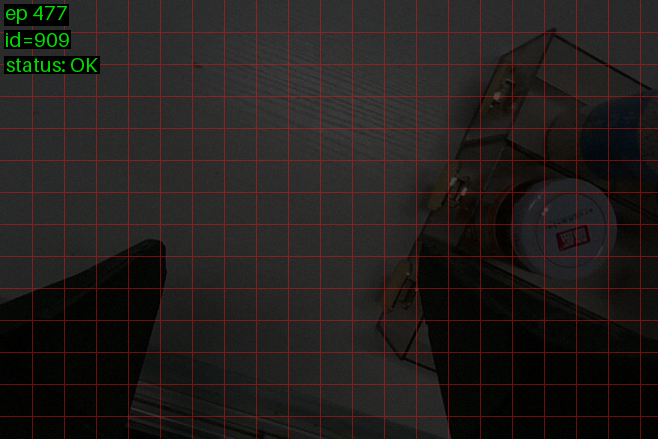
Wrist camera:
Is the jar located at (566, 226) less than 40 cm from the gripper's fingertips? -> Yes
